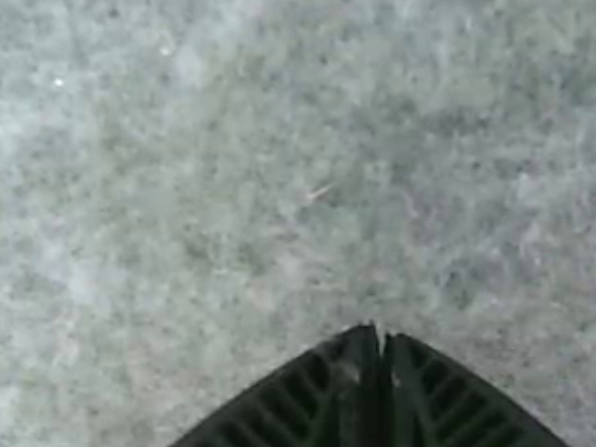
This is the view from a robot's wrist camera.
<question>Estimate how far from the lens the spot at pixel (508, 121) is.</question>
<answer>118 millimeters</answer>
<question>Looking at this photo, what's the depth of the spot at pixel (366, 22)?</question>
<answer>117 millimeters</answer>
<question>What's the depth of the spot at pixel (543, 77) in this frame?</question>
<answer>116 millimeters</answer>
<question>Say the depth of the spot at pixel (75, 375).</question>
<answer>134 millimeters</answer>
